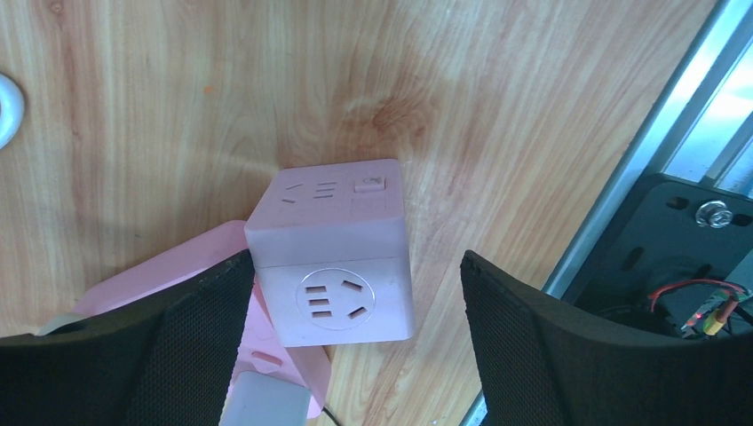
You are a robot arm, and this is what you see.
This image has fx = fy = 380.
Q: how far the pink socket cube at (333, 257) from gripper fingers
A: 0.6 in
